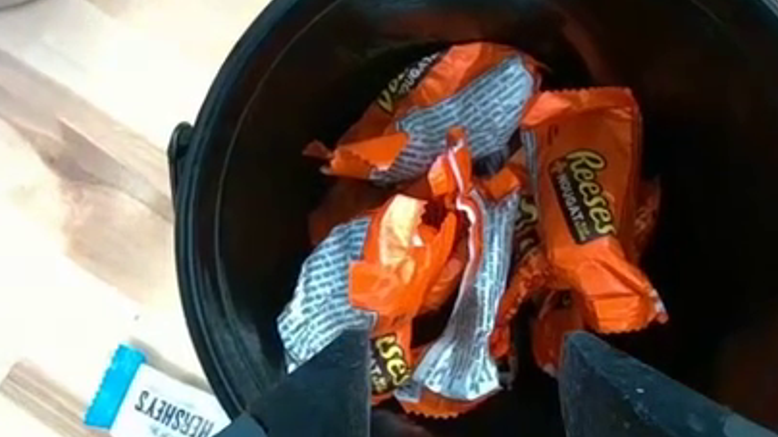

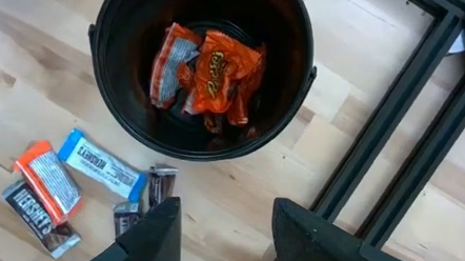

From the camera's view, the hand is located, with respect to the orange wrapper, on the right.
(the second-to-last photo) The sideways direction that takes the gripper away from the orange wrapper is left.
